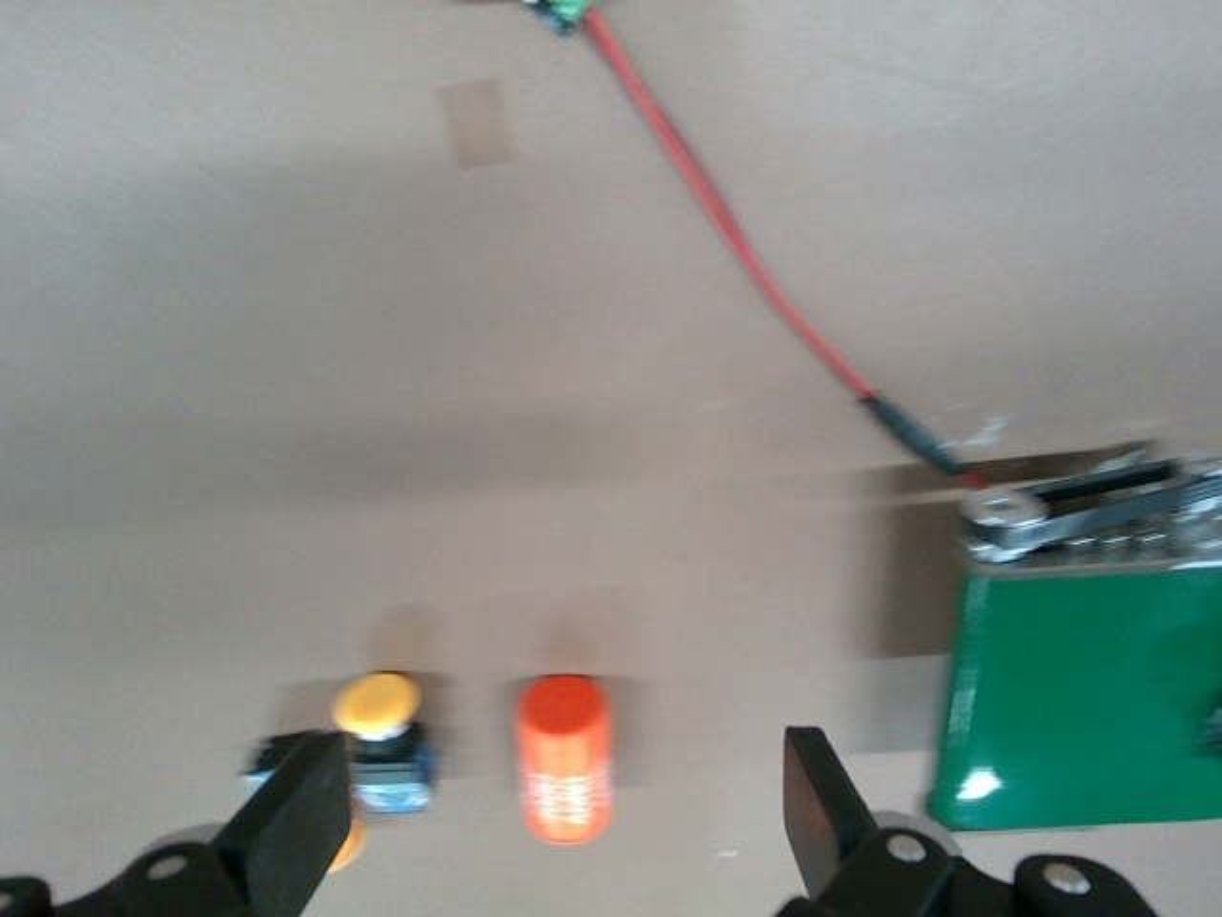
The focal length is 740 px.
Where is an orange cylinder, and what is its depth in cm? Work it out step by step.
Position in the image: (562, 707)
Edges: (563, 675), (566, 843)
Size in pixels = √((566 - 563)² + (843 - 675)²) = 168 px
True size ≈ 8.8 cm
Depth = focal length · true size / size in pixels = 740 · 8.8 / 168 = 38.8 cm
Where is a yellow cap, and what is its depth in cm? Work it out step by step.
Position in the image: (375, 707)
Edges: (333, 705), (419, 705)
Size in pixels = 419 - 333 = 86 px
True size ≈ 4.5 cm
Depth = focal length · true size / size in pixels = 740 · 4.5 / 86 = 38.7 cm
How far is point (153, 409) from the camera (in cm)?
33.4
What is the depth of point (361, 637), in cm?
39.2
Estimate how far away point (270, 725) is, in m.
0.42
